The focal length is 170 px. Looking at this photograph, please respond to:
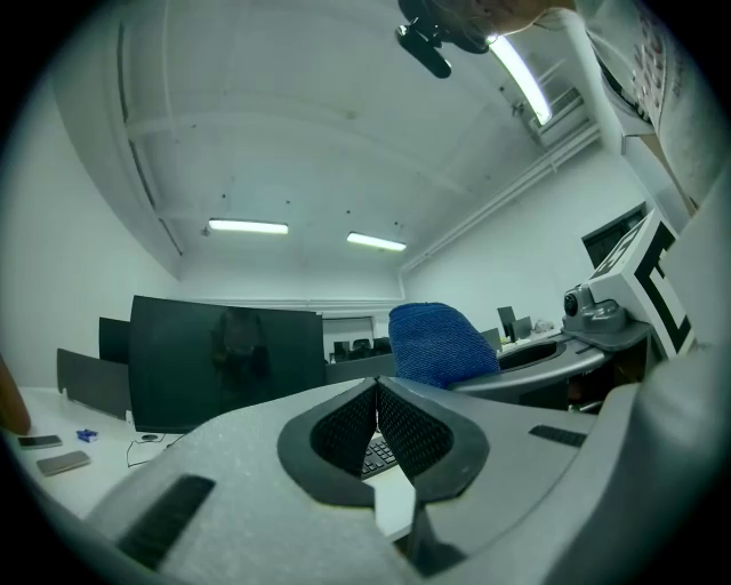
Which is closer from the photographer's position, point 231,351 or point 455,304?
point 231,351

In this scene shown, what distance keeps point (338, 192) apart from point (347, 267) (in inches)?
71.70

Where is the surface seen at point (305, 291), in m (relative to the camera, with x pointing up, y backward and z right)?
(0.009, -3.514, -1.375)

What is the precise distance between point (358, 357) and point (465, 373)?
2.877 m

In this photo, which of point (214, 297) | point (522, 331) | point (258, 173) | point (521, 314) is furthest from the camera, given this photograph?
point (214, 297)

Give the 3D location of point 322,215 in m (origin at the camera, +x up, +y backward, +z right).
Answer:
(1.397, -2.920, -0.870)

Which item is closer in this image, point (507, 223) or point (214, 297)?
point (507, 223)

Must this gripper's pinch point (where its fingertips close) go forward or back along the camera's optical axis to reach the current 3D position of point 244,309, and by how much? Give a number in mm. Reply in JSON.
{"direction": "forward", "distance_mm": 342}

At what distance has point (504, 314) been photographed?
1.790 metres

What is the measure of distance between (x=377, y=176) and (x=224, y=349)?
2795 mm

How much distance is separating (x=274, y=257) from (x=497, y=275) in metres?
4.293

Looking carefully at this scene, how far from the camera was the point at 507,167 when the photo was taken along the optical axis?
205.2cm

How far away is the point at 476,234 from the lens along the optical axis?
109.79 inches

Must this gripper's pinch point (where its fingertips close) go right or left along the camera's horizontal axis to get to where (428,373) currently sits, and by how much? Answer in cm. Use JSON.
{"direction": "right", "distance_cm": 3.4}

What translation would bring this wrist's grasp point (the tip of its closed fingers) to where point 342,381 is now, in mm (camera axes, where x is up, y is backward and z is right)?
(-330, -583, -132)

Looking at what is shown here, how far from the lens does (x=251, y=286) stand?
3.093 metres

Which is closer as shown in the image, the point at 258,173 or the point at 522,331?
the point at 522,331

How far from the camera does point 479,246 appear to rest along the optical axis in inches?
109.00

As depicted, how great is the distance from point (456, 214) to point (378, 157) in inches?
76.32

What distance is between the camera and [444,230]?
3352 mm

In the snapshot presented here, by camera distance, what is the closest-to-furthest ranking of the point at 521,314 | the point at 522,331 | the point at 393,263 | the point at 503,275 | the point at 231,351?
the point at 231,351 → the point at 522,331 → the point at 521,314 → the point at 503,275 → the point at 393,263

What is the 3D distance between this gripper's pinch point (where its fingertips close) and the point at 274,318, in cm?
51.0

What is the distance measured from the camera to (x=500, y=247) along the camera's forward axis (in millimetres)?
2438

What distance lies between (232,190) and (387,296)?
12.402 feet

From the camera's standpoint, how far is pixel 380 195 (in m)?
2.704

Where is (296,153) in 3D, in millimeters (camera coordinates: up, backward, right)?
(1812, -1796, -969)

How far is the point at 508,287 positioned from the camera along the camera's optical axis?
2347 mm
